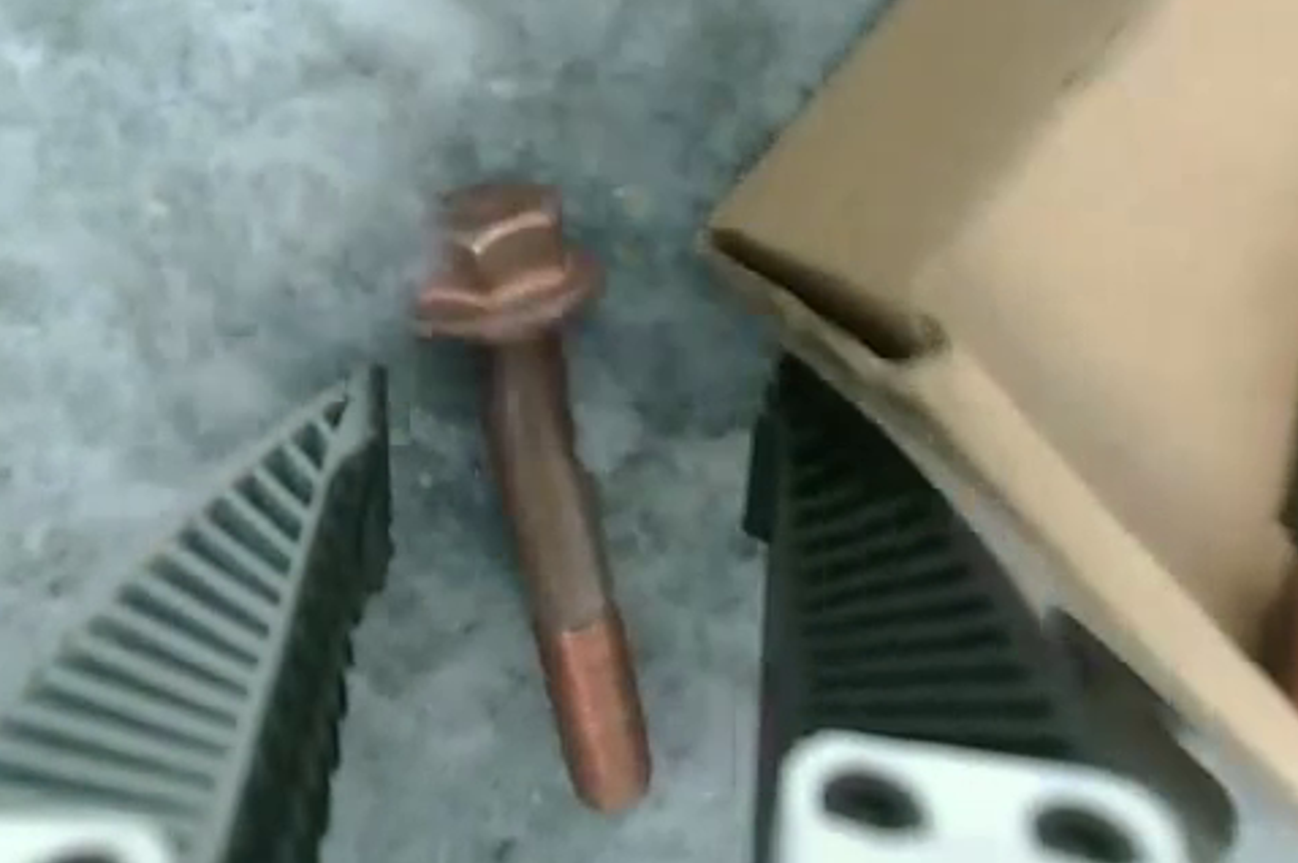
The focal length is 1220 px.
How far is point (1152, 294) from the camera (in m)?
0.142
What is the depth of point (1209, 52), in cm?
13.8
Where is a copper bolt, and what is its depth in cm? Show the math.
Position in the image: (536, 489)
Opposite edges: (491, 185), (555, 721)
Apparent size = √((555 − 491)² + (721 − 185)²) = 540 px
Physical size ≈ 5.9 cm
Depth = focal length × physical size ÷ apparent size = 1220 × 5.9 ÷ 540 = 13.3 cm
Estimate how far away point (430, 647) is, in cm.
13.2
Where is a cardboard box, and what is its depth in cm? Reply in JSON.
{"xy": [1065, 164], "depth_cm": 13.7}
